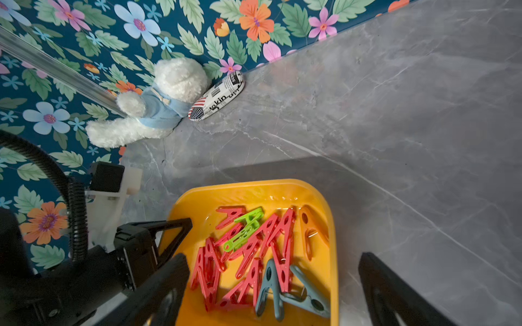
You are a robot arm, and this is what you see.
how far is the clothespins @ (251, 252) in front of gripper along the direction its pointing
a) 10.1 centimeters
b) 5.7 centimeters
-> a
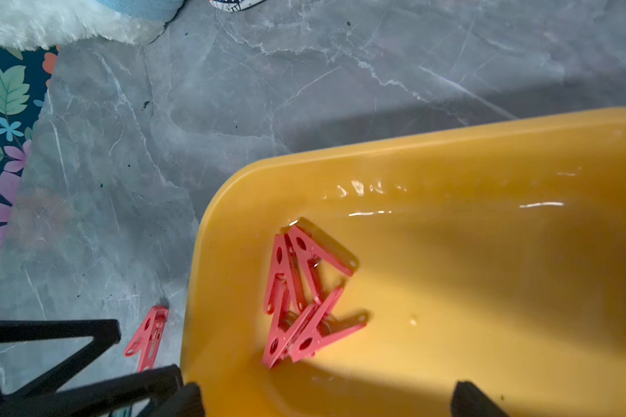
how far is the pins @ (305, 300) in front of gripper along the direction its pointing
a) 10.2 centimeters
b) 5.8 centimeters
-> a
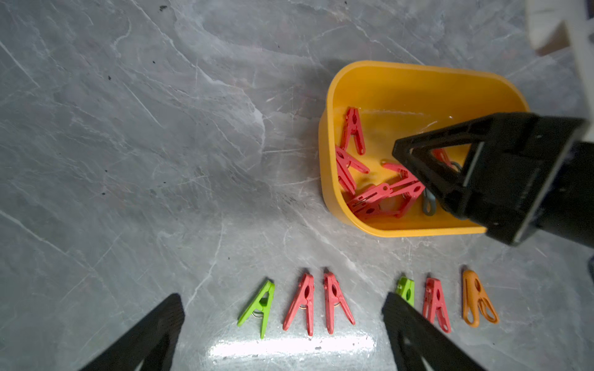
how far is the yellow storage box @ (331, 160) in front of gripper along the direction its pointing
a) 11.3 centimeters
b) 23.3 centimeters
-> a
